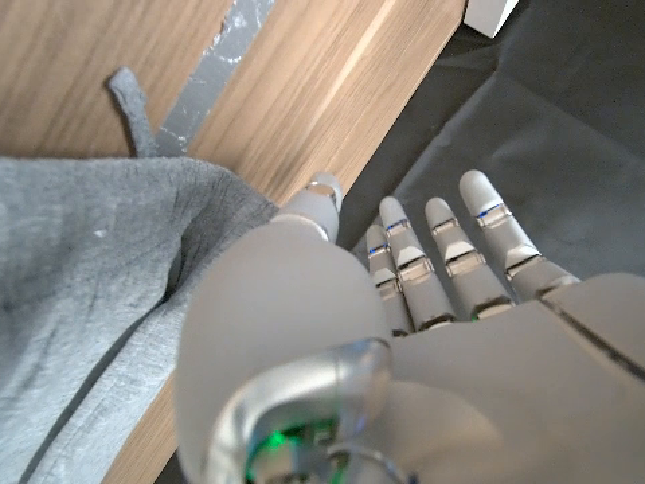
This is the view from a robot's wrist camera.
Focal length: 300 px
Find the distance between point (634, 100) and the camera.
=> That's 29.7 centimeters.
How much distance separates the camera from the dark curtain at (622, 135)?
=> The dark curtain at (622, 135) sits about 29.8 centimeters away.
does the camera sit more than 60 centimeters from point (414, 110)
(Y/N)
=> N
